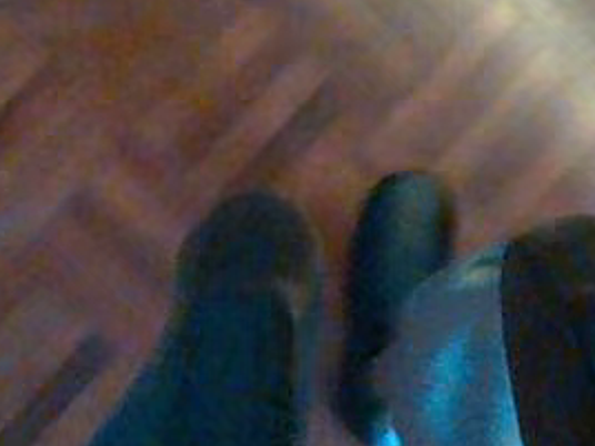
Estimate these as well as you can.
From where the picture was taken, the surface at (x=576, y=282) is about 3.1 inches away.
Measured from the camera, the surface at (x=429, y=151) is 25.4 inches away.
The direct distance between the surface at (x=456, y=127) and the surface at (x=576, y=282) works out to 22.7 inches.
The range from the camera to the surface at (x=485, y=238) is 25.8 inches.
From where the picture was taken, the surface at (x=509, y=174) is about 25.6 inches away.
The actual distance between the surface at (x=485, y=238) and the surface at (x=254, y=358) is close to 23.8 inches.
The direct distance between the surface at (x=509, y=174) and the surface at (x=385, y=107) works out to 4.1 inches.
